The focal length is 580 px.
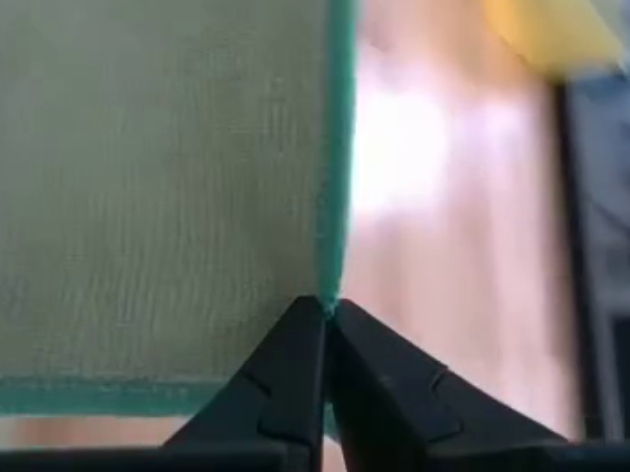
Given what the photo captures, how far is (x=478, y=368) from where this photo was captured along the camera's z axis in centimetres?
34.6

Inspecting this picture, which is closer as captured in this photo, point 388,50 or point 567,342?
point 388,50

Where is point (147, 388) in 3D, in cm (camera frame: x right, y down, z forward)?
(-3.4, 3.1, 11.5)

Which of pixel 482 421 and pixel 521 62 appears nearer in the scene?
pixel 482 421

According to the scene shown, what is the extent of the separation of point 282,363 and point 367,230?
0.212 metres

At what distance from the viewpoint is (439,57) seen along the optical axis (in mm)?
373

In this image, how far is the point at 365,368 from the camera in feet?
0.263

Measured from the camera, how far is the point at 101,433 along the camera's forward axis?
6.67 inches

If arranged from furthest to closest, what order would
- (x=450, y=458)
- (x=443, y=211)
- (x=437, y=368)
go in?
(x=443, y=211), (x=437, y=368), (x=450, y=458)

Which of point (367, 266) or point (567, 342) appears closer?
point (367, 266)

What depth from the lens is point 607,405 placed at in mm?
461

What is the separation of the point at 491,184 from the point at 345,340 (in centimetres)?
33.4

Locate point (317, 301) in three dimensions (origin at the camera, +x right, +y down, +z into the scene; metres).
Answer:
(0.000, 0.012, 0.104)

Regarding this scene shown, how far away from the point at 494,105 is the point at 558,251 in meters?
0.132

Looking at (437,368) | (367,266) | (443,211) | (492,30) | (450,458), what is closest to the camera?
(450,458)

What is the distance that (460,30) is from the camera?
40.2cm

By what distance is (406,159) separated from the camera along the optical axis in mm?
322

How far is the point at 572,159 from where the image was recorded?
49.5 centimetres

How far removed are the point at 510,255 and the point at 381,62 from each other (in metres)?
0.167

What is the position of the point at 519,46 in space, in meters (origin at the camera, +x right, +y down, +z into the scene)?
(0.161, -0.150, 0.460)

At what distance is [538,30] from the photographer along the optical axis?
0.437m

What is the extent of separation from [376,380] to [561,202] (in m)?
0.465

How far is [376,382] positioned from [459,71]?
351mm
